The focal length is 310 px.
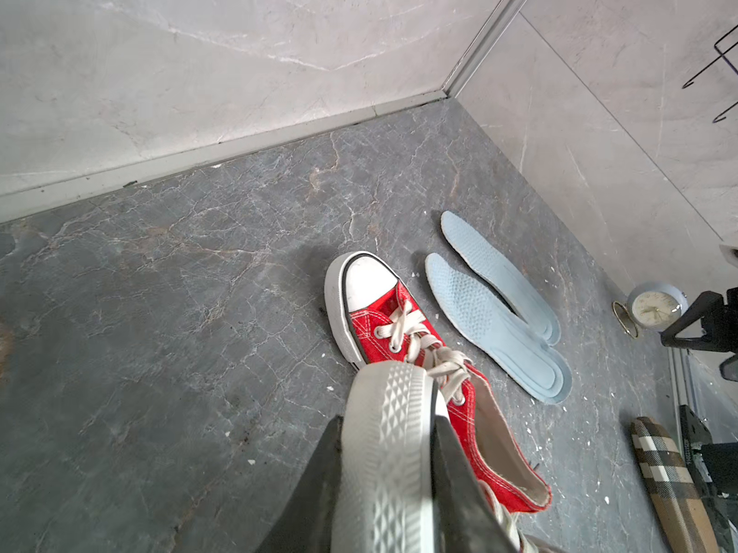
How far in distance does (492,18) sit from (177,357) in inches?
30.33

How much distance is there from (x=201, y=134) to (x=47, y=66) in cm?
12.4

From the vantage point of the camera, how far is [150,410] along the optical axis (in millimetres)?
210

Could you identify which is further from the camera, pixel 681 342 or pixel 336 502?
pixel 681 342

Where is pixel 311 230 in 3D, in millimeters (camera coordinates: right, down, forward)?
(-60, -46, 331)

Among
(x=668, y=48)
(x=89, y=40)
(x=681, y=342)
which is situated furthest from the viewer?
(x=668, y=48)

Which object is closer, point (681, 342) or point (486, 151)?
point (681, 342)

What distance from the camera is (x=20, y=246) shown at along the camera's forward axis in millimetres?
216

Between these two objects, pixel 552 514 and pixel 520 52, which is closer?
pixel 552 514

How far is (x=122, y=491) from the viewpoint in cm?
18.9

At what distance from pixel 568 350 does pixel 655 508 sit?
0.204m

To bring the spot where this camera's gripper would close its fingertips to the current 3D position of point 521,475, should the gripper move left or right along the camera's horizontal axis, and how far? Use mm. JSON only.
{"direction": "right", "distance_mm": 115}

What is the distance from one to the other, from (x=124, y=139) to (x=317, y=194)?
0.171 m

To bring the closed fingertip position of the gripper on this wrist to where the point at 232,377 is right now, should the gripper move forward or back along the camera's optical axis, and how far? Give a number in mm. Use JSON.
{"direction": "forward", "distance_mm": 141}

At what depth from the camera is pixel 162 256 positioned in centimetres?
25.3

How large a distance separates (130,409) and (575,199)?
0.833 meters

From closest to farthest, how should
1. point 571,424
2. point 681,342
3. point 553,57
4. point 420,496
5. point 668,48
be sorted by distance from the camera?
1. point 420,496
2. point 681,342
3. point 571,424
4. point 668,48
5. point 553,57

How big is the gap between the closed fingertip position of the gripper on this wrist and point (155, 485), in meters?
0.178

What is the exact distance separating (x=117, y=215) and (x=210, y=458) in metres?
0.184

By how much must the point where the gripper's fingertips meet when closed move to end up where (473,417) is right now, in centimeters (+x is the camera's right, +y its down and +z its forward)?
(7.5, 5.5, 14.2)

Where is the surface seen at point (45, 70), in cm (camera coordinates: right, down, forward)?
(-19.7, -11.8, 19.8)

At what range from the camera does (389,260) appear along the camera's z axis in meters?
0.367

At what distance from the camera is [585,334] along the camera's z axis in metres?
0.500

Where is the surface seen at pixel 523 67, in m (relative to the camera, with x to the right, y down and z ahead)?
(0.337, -0.424, 0.634)

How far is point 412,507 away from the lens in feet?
0.240

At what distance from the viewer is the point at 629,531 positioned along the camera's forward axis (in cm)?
35.5

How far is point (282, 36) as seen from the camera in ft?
0.974
